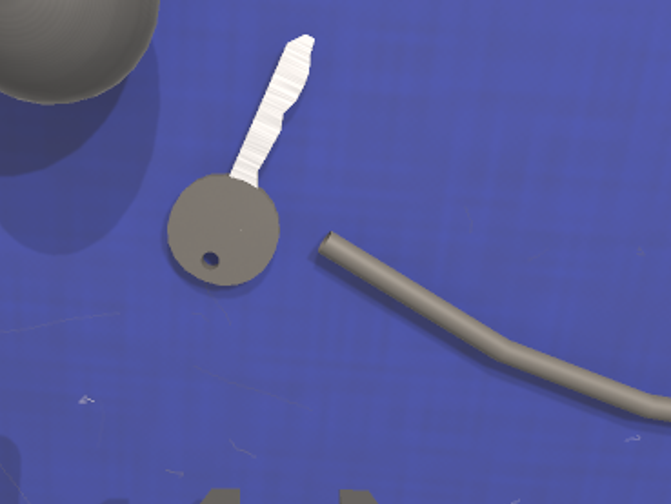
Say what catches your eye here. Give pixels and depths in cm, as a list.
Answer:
- ball (44, 17): 11.1 cm
- key (237, 197): 15.5 cm

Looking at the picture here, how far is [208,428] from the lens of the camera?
0.17 meters

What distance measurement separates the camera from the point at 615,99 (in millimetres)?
156

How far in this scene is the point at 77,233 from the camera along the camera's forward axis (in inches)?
6.25

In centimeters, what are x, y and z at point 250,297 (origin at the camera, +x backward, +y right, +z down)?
(-16.4, -1.9, 1.0)

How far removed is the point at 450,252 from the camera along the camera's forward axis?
163 millimetres

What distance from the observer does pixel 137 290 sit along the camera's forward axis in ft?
0.53

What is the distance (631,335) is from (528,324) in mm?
23

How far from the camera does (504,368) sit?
0.561 feet

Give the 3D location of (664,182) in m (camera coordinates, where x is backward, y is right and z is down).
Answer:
(-0.161, 0.068, -0.014)

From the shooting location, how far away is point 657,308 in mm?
168

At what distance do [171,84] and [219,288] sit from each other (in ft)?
0.15

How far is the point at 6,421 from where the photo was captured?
0.17 meters

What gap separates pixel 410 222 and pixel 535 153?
0.096ft

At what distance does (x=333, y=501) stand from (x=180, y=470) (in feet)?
0.12
